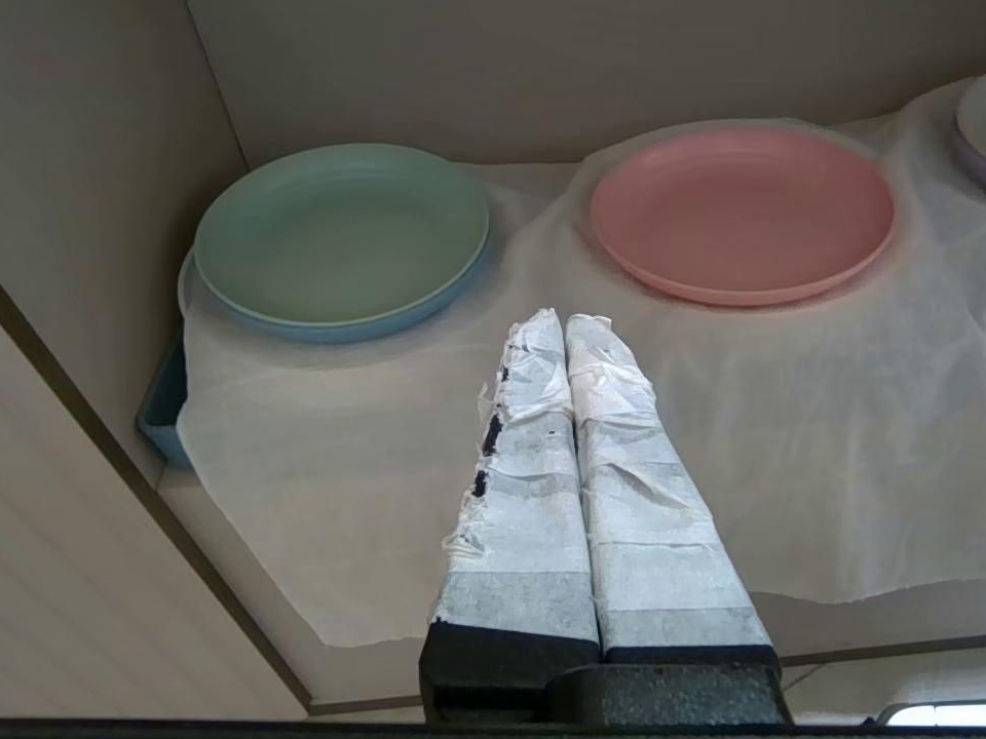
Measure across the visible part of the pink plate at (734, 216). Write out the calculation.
Real span ≈ 19.9 cm
Edge pixels: (591, 216), (894, 216)
Span in pixels = 894 − 591 = 303 px
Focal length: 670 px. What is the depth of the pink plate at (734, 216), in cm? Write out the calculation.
Distance from the camera = focal length × real span ÷ span in pixels = 670 × 19.9 ÷ 303 = 44.0 cm
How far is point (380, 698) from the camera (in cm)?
69.3
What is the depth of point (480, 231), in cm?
46.5
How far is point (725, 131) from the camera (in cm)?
53.2
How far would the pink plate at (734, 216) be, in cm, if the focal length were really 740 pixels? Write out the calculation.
Distance from the camera = focal length × real span ÷ span in pixels = 740 × 19.9 ÷ 303 = 48.6 cm
